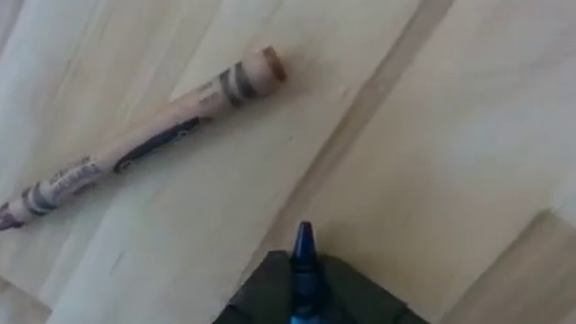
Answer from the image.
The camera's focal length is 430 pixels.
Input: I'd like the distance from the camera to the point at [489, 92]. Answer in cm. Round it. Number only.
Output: 10
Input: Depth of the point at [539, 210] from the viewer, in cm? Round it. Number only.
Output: 10
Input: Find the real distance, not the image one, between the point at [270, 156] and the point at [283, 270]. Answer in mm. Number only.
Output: 27
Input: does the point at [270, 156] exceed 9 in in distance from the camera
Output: nope
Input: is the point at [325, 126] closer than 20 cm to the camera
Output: yep
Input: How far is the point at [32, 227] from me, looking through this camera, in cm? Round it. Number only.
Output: 11
